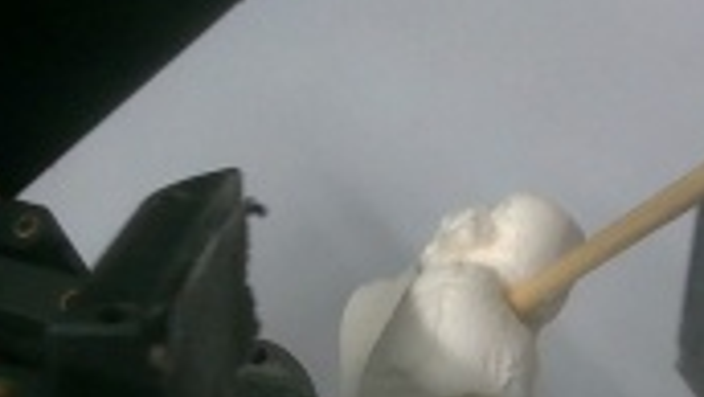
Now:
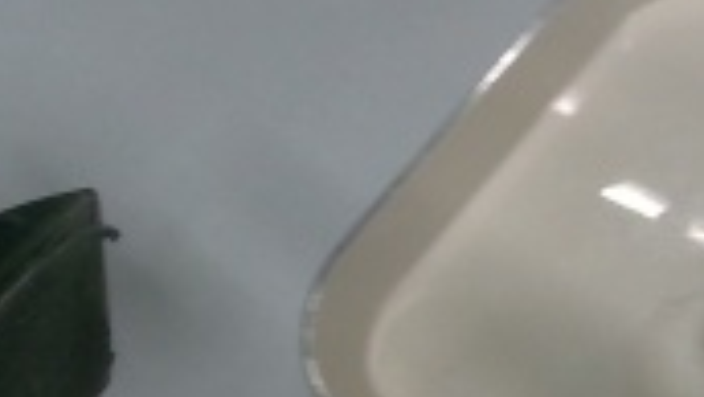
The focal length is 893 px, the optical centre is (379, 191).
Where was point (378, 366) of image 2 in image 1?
out of view
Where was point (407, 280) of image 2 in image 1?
out of view
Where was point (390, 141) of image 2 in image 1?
out of view
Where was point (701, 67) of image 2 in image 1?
out of view
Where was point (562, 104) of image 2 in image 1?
out of view
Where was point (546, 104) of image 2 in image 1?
out of view
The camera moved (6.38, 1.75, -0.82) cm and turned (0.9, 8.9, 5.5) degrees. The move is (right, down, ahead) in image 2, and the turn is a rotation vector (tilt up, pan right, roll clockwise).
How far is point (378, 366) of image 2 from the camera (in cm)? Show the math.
In image 1: out of view, so can't triangulate
Depth ≈ 21.0 cm
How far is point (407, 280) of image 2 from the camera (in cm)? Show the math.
In image 1: out of view, so can't triangulate
Depth ≈ 21.9 cm
